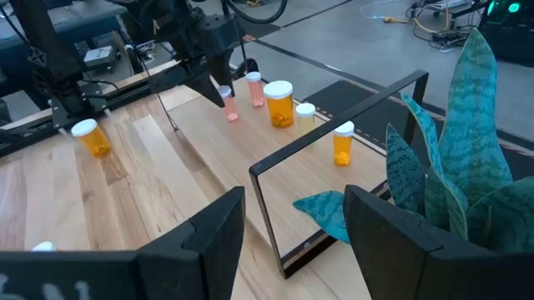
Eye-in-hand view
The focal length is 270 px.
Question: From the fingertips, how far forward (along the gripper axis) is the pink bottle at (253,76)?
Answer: 40 cm

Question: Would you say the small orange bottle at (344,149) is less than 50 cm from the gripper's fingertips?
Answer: yes

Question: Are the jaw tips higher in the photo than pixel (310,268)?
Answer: yes

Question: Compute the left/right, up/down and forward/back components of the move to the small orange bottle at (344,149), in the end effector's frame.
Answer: 9 cm to the right, 7 cm down, 24 cm forward

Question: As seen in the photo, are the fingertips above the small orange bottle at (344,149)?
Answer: no

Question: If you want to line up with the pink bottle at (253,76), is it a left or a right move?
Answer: left

